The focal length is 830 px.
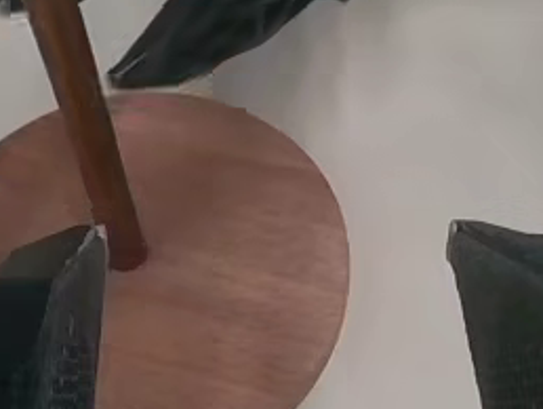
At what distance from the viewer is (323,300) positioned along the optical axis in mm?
253

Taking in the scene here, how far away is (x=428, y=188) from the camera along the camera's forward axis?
295mm

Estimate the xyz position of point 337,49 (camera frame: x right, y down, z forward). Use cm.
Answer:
(2.6, -6.2, 33.1)

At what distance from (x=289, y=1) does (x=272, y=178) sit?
0.215 ft

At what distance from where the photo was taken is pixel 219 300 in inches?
10.13

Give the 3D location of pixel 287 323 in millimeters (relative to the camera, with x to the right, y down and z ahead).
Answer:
(4, 36, 251)

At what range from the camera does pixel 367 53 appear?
330 mm

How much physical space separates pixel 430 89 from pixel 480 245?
23.5 cm

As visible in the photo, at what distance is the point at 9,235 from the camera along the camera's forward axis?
270 mm

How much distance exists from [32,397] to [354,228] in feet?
0.737

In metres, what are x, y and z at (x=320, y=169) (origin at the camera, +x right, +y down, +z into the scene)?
(0.017, -0.013, 0.300)

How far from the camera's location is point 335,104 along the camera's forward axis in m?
0.316

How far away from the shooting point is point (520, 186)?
296 millimetres

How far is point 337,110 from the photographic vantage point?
0.314 meters

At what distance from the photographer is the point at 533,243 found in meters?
0.089
